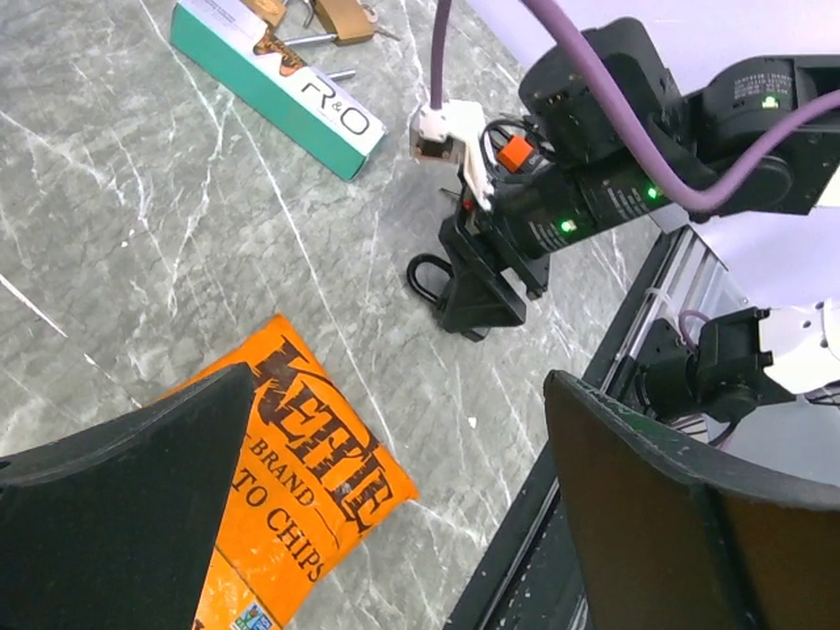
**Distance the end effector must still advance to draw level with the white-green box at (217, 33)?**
346 millimeters

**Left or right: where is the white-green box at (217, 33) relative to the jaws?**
Left

